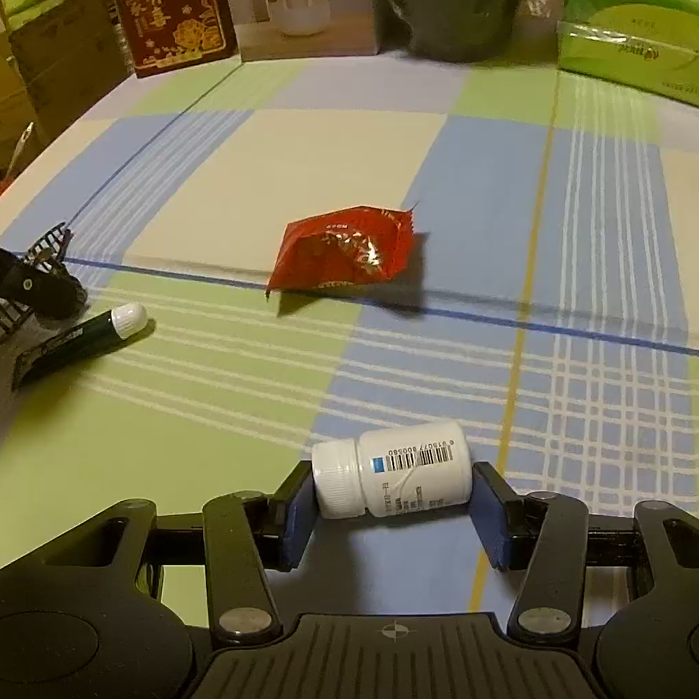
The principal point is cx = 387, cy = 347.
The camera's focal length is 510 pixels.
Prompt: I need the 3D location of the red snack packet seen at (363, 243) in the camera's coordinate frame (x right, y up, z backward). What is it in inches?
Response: (-0.5, 1.8, -8.1)

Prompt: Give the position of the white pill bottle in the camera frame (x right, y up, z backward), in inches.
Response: (0.0, -1.2, -5.1)

